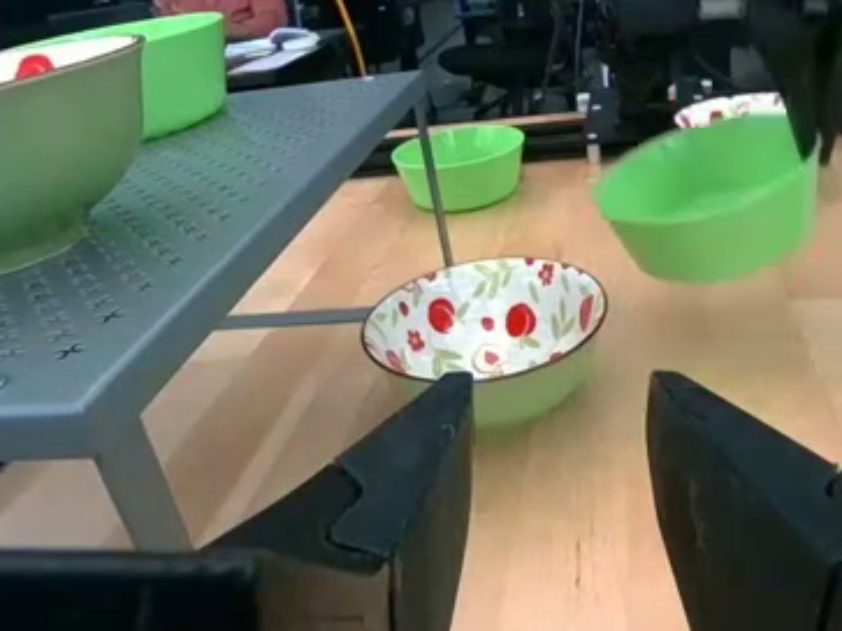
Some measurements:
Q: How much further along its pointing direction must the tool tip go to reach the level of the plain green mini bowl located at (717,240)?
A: The forward distance from the fingertips along the approach axis to the plain green mini bowl located at (717,240) is 0.234 meters.
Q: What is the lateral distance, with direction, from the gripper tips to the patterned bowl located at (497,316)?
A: Measured sideways from the fingers, the position of the patterned bowl located at (497,316) is 0.010 meters to the left.
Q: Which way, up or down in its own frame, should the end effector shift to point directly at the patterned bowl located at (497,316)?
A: To aim directly at the patterned bowl located at (497,316), the end effector must shift, in its own frame, down.
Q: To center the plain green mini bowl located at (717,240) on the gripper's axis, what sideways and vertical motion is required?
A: The sideways and vertical offset from the gripper's axis to the plain green mini bowl located at (717,240) is 0.091 meters to the right and 0.047 meters down.
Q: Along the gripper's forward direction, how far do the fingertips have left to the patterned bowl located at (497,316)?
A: Along the tool axis, the patterned bowl located at (497,316) sits beyond the tool tip by 0.297 meters.
